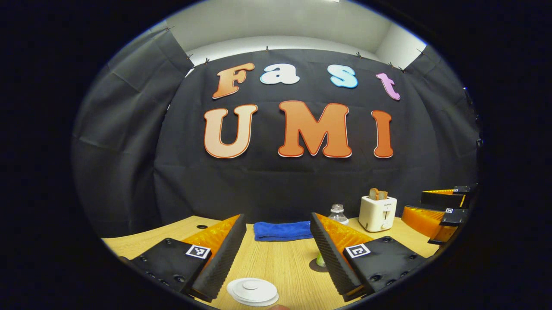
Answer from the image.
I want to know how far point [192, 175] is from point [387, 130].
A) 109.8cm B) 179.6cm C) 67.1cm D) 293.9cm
A
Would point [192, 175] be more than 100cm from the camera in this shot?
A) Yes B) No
B
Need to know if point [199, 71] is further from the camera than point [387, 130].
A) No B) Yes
B
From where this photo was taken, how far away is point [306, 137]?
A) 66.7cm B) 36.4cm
A
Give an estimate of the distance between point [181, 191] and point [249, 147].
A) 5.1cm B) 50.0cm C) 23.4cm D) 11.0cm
B
